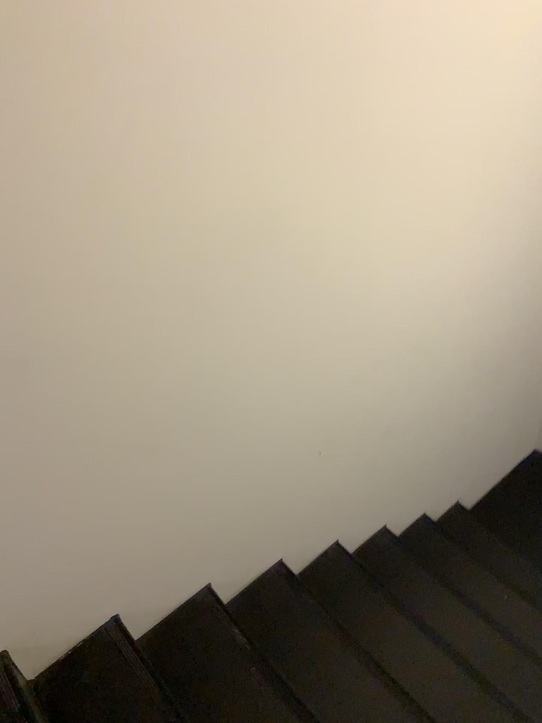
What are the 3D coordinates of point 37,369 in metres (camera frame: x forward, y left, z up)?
(1.17, 0.46, -0.02)

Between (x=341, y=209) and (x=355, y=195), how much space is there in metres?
0.05

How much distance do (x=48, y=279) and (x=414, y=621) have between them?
1.67 metres

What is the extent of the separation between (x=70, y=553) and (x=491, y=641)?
5.07ft

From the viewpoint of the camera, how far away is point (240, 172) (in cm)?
128

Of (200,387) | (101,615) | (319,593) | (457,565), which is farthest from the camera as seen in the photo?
(457,565)

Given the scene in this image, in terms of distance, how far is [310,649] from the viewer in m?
1.86

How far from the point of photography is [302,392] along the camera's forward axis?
5.83 ft

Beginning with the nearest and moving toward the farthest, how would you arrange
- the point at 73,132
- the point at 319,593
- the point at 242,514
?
the point at 73,132 < the point at 242,514 < the point at 319,593

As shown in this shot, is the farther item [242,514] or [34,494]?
[242,514]

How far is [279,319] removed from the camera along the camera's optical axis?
1569mm

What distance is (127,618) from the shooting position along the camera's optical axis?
170 cm

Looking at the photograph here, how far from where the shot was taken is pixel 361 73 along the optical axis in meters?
1.37

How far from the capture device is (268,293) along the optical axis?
1499mm

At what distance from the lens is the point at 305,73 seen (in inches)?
50.0

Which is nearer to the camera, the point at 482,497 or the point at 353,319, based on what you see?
the point at 353,319

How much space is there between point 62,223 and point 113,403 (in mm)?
428

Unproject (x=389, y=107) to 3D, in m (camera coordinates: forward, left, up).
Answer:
(1.48, -0.29, 0.62)

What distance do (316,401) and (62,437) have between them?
808mm

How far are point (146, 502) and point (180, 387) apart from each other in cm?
34

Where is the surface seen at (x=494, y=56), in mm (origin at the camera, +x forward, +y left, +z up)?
(1660, -612, 835)

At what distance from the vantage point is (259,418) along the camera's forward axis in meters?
1.70

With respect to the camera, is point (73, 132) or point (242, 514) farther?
point (242, 514)
